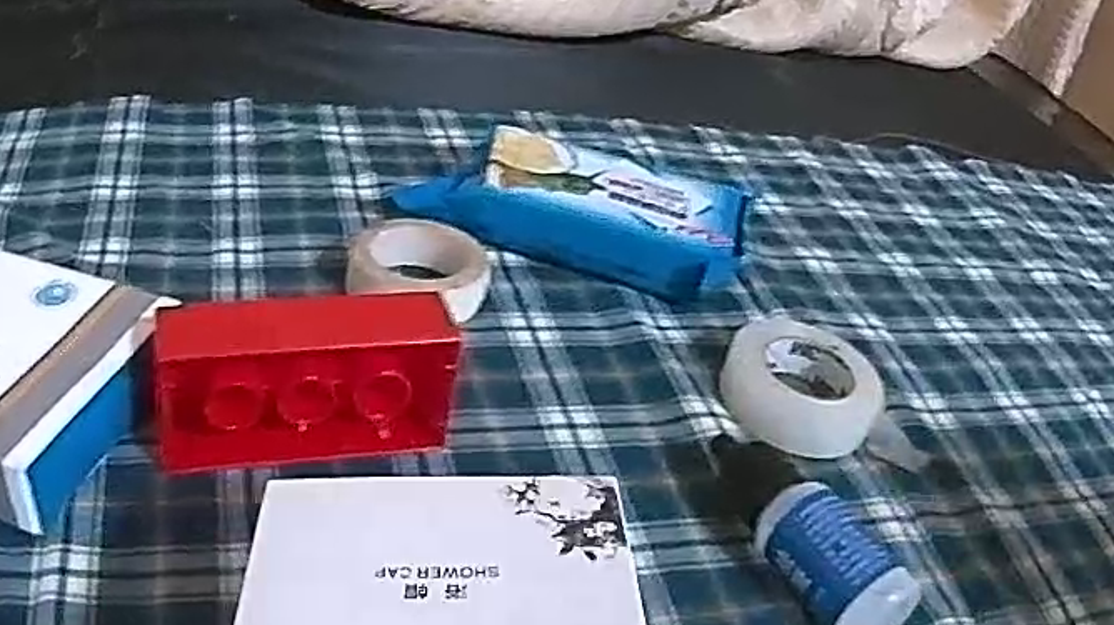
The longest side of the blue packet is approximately 88 millimetres.
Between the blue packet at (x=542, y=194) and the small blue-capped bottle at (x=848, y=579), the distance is 147 millimetres.
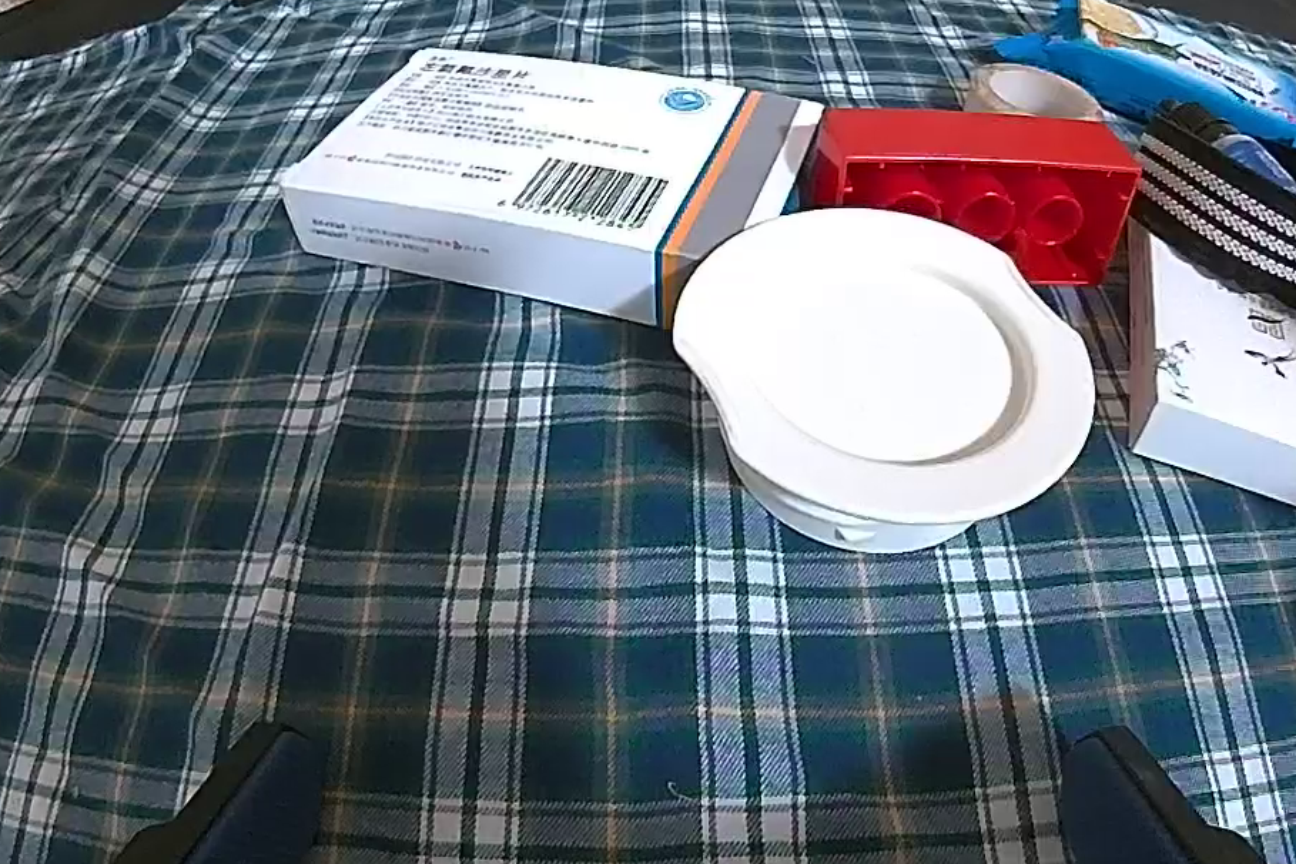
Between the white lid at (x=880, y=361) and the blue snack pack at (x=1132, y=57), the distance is 162 millimetres.
